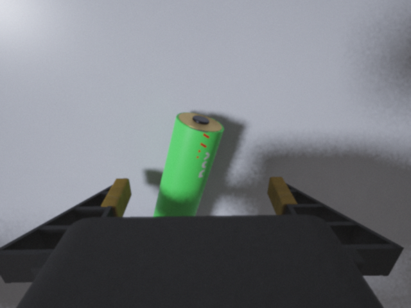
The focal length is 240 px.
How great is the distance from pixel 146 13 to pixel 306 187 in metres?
0.113

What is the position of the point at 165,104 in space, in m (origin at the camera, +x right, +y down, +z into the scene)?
(-0.019, -0.023, 0.108)

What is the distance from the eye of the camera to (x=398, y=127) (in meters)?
0.114

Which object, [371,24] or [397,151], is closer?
[371,24]

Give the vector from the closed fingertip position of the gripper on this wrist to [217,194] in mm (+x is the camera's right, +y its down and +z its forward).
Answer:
(9, 7, 16)

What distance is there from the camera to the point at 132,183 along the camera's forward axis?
0.128 meters

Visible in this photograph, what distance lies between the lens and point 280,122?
113 millimetres

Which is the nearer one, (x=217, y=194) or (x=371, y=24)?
(x=371, y=24)

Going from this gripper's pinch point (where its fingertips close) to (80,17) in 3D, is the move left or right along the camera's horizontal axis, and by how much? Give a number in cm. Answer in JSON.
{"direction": "left", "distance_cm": 4.6}

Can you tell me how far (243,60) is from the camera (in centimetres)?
10.0

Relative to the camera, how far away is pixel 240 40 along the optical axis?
3.81 inches

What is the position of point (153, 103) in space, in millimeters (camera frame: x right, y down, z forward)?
(-24, -23, 108)

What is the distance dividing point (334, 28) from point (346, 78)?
0.022 metres

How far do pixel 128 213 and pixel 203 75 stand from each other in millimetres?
88

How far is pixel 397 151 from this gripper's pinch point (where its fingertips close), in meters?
0.101

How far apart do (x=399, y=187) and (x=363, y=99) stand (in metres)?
0.060

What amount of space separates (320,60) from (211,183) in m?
0.077

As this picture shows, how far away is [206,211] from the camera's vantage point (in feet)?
0.449

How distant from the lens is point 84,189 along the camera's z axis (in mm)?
129

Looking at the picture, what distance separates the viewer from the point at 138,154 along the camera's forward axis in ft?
0.393

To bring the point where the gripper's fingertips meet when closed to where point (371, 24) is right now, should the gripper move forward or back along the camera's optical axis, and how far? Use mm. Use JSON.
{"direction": "back", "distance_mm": 21}

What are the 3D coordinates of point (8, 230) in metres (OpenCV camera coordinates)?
(-0.118, 0.045, 0.142)

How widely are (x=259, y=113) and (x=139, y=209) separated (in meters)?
0.085

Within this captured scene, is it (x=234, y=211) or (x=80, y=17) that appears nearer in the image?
(x=80, y=17)

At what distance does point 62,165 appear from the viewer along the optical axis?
12.2 cm
